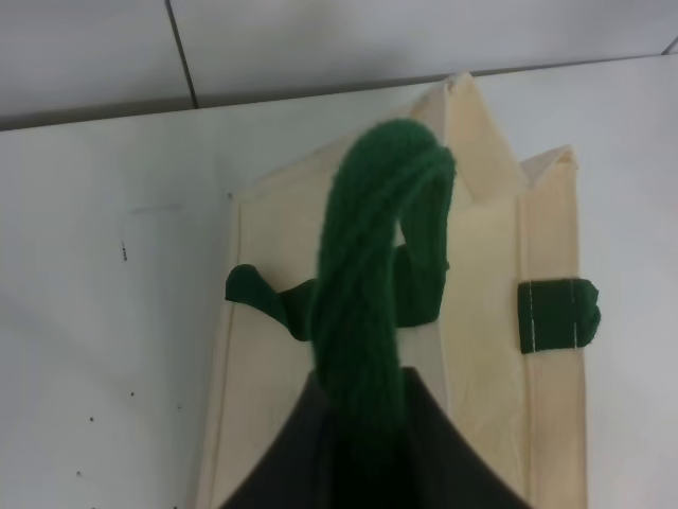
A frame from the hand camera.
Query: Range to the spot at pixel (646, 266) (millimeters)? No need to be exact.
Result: 518
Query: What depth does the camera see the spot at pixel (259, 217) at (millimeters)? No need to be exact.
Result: 499
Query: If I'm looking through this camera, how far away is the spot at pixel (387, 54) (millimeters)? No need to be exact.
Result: 534
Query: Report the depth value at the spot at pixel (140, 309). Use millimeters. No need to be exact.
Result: 479
